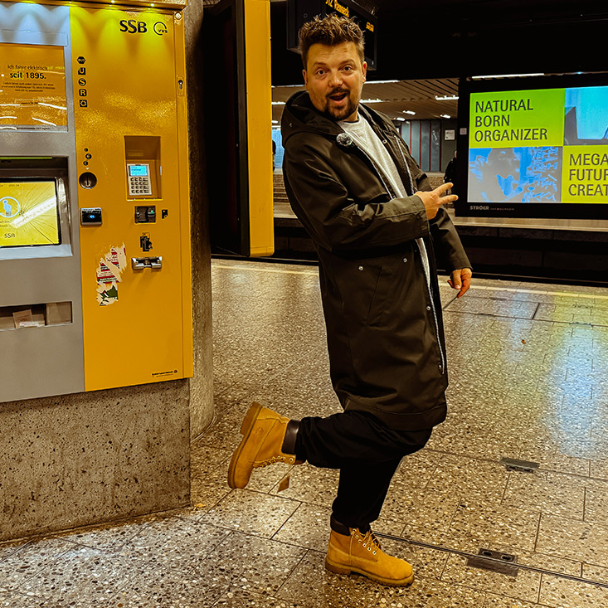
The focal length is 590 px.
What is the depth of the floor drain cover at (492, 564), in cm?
202.5
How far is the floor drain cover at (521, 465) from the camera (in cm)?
270.1
